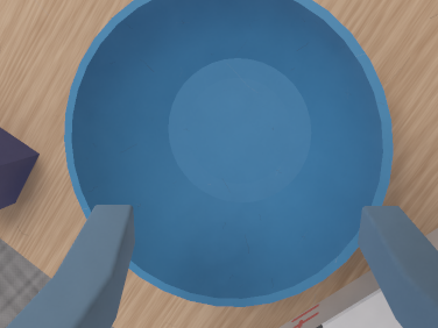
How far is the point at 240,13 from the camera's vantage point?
0.171 metres

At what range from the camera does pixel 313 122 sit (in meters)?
0.189

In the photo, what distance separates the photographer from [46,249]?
0.236m

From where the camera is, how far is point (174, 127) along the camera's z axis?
204 mm

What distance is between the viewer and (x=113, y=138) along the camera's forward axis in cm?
19.2

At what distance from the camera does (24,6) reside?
21.4 cm

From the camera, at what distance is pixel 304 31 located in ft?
0.539

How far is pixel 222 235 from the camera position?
0.197 meters

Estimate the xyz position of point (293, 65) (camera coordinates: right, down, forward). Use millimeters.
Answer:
(28, -38, 183)

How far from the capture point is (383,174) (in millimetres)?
151
